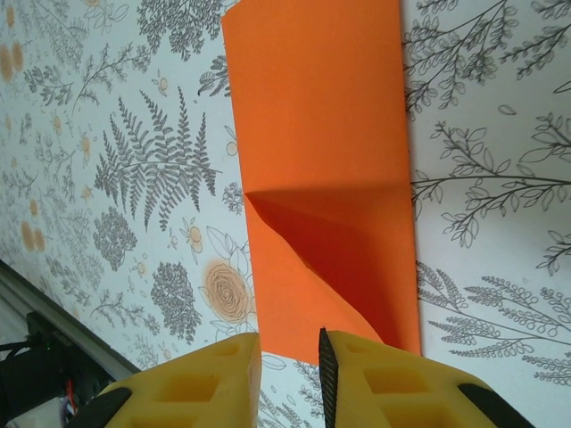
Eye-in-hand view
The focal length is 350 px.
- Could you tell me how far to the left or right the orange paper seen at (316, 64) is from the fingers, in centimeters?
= right: 1.2
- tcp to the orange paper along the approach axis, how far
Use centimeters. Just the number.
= 10.1
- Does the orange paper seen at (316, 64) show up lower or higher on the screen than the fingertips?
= higher
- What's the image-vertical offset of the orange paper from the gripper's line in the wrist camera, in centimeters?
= up: 6.6
